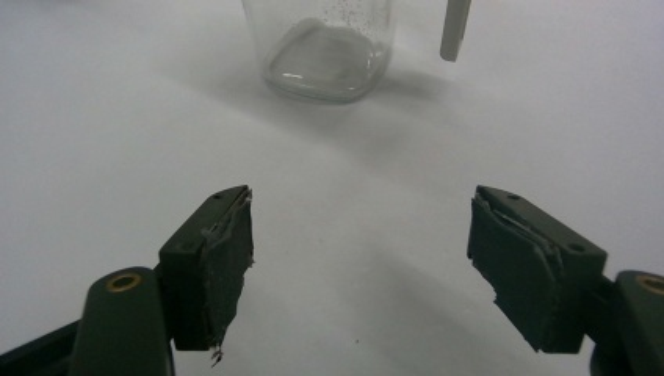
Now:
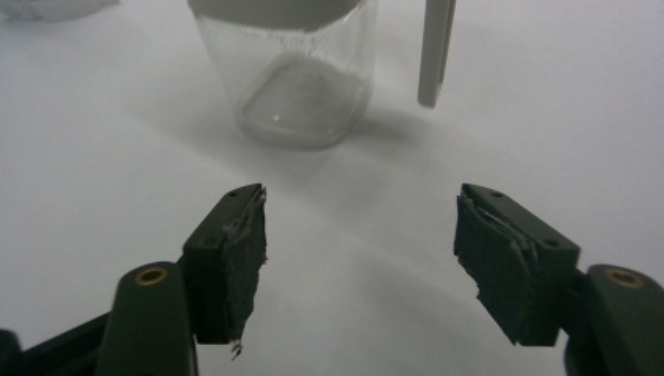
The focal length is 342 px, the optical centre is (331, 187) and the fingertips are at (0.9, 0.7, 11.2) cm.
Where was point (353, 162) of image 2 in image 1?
[373, 118]
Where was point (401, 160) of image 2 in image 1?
[421, 119]
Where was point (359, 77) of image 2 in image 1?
[381, 41]
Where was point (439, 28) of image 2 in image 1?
out of view
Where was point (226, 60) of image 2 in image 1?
[257, 20]
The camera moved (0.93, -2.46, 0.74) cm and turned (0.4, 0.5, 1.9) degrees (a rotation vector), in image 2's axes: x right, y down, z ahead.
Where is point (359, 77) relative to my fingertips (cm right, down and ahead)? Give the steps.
In image 1: (381, 41)
Lens distortion: small
Without the rotation = (381, 41) rotated by (-0.4, -0.5, -1.9) degrees = (373, 42)
Parallax in y = 42 - 77 = -35 px
Pixels from centre = 42 - 187 = -145 px
Depth = (focal length × move down - pixels from centre × move ahead) / parallax = (342 × (-2.46) - (-145) × 0.74) / (-35) = (-841.32 - (-107.3)) / (-35) = -734.02 / (-35) = 21.0 cm
Right of the camera = (x - centre x) × depth / focal length = (359 - 331) × 21.0 / 342 = 1.7 cm
Down from the camera = (y - centre y) × depth / focal length = (77 - 187) × 21.0 / 342 = -6.8 cm
From the fingertips = (right, down, depth) - fingertips = (1.7, -6.8, 21.0) - (0.9, 0.7, 11.2) = (0.8, -7.5, 9.8) cm
Between the fingers? no
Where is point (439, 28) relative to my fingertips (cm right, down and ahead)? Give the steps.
In image 1: out of view, so can't triangulate
Depth ≈ 14.6 cm
Right of the camera = (x - centre x) × depth / focal length = (439 - 331) × 14.6 / 342 = 4.6 cm
Down from the camera = (y - centre y) × depth / focal length = (28 - 187) × 14.6 / 342 = -6.8 cm
From the fingertips = (right, down, depth) - fingertips = (4.6, -6.8, 14.6) - (0.9, 0.7, 11.2) = (3.7, -7.5, 3.4) cm
Between the fingers? no
